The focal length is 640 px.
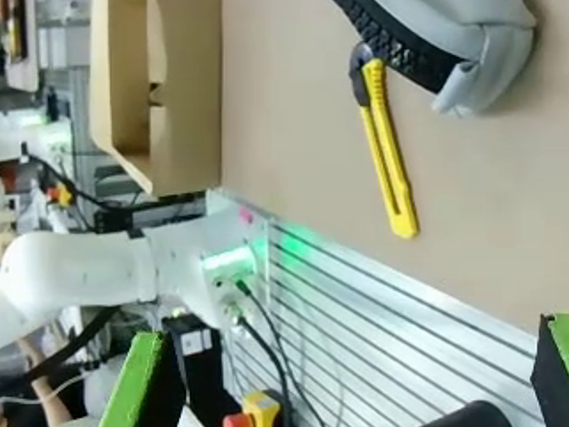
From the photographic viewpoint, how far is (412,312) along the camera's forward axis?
70.0 centimetres

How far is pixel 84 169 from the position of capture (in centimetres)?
254.4

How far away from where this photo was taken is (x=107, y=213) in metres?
2.595

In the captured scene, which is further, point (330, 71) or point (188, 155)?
point (188, 155)

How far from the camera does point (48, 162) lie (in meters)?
2.480

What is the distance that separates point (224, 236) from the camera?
3.342 feet

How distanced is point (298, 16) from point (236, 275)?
54.4cm

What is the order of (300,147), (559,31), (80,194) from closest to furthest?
(559,31)
(300,147)
(80,194)

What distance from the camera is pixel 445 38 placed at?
0.988 ft

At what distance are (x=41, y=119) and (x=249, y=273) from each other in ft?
6.288

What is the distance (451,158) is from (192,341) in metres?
2.251

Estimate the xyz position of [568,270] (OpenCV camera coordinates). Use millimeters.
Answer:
(157, 33, 334)

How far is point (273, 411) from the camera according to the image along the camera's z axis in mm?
1002

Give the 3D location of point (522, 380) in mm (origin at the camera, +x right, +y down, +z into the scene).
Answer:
(220, 158, 563)

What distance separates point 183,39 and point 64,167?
1946 mm

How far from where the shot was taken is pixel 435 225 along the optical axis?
43.1 cm

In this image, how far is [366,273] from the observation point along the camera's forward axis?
0.773 meters

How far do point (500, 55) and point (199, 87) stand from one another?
1.465 ft

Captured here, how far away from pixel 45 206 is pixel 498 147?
9.179 feet

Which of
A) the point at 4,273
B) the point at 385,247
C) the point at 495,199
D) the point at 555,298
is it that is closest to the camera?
the point at 555,298

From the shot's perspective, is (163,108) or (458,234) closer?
(458,234)

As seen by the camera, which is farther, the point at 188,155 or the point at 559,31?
the point at 188,155

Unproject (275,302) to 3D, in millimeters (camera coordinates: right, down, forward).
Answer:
(-14, 139, 1002)
